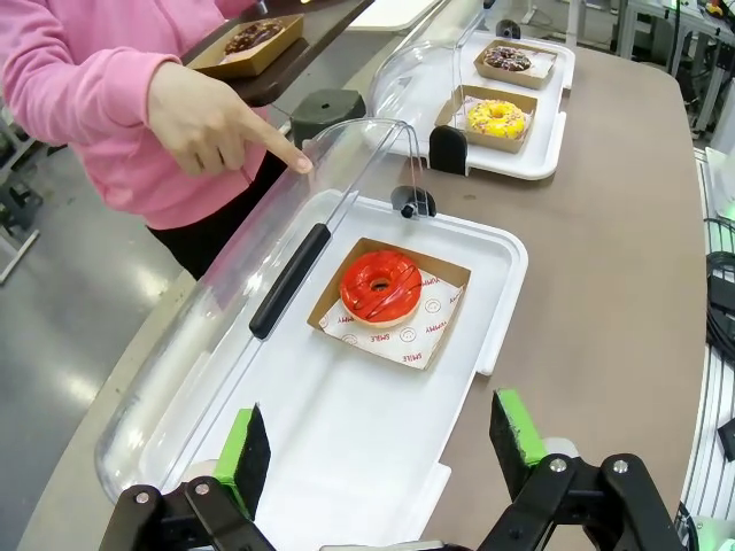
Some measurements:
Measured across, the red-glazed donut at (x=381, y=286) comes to 3.5 in.
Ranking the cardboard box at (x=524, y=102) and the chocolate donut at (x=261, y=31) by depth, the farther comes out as the cardboard box.
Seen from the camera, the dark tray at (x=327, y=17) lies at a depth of 19.1 in.
